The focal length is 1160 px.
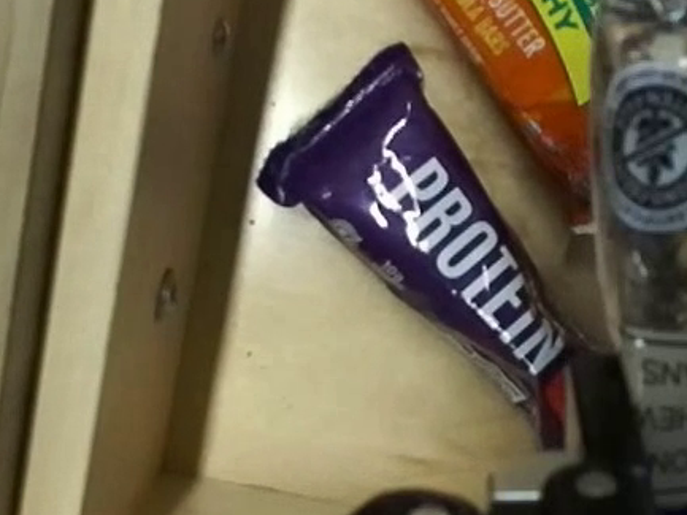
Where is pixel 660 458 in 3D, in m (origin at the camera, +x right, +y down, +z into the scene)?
(0.040, 0.026, 0.142)

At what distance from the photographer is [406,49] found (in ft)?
0.933

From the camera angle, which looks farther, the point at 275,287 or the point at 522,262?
the point at 275,287

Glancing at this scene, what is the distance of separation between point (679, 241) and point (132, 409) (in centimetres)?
15.6

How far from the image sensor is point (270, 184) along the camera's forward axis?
285mm

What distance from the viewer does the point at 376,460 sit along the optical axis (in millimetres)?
320

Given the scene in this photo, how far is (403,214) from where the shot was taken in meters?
0.280

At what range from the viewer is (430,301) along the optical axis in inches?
11.22

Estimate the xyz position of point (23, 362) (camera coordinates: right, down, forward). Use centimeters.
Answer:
(-5.6, 1.9, 21.4)

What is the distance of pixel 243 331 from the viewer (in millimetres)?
315

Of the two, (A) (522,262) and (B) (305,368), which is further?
(B) (305,368)

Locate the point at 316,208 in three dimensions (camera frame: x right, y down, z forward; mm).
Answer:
(-6, -12, 284)

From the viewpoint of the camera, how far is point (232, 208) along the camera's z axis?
1.007ft

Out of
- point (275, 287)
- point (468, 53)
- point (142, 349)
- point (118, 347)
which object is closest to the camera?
point (118, 347)

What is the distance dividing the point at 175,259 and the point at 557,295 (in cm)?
10.0

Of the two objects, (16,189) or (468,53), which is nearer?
(16,189)

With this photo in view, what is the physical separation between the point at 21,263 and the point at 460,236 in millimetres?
112

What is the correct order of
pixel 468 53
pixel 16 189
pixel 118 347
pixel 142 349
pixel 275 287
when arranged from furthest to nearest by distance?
pixel 275 287 > pixel 468 53 > pixel 142 349 > pixel 118 347 > pixel 16 189

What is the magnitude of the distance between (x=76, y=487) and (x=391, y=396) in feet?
0.357

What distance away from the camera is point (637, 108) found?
13.0cm

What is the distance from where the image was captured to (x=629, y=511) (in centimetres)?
11.4

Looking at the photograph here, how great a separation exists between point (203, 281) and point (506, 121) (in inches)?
3.52

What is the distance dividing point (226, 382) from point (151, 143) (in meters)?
0.114
